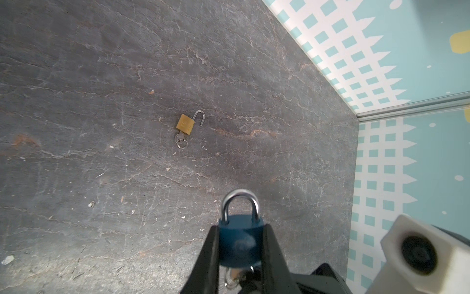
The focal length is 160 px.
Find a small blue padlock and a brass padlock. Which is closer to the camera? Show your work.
Small blue padlock: pixel (240, 228), depth ≈ 8.5 cm
Brass padlock: pixel (185, 125), depth ≈ 26.4 cm
Compare the depths: 8.5 < 26.4
Closer: small blue padlock
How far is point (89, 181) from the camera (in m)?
0.202
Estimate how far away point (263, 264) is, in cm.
7.1
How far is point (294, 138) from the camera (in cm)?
43.6
